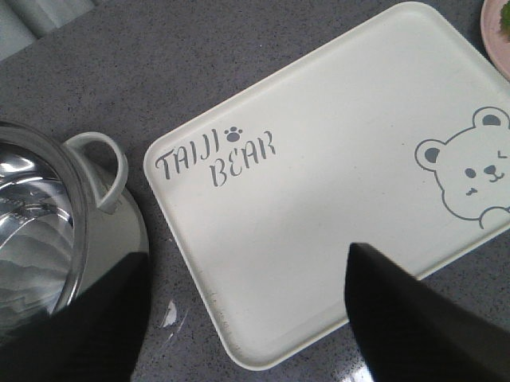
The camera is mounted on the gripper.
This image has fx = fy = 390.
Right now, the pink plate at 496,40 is 0.431 m from the gripper tips.
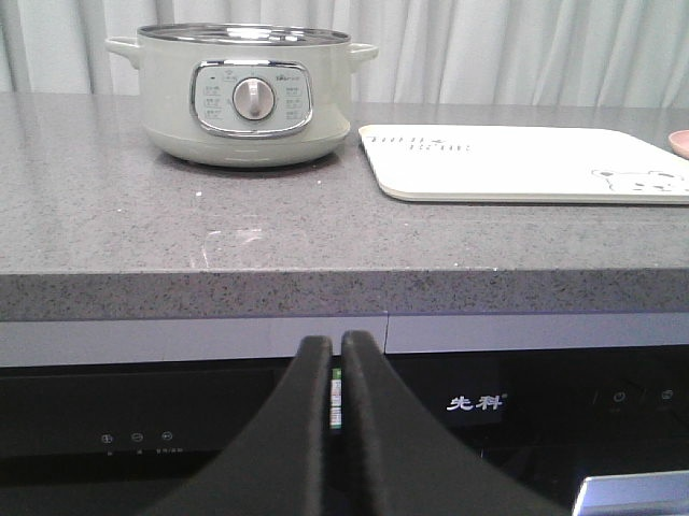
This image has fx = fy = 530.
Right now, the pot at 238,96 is 0.435 m from the gripper tips.
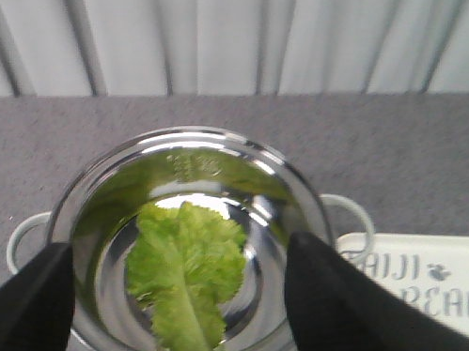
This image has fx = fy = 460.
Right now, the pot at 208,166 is 0.348 m from the gripper tips.
